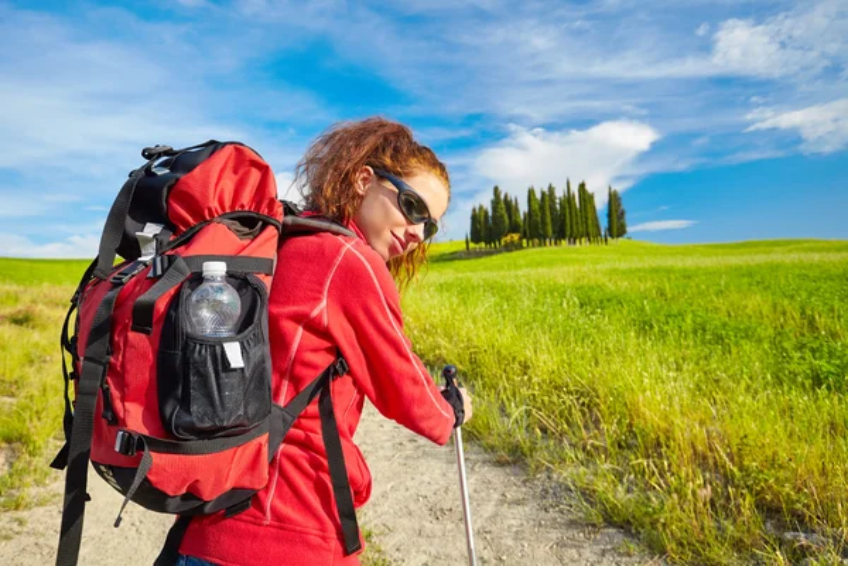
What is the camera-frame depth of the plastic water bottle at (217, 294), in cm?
152.2
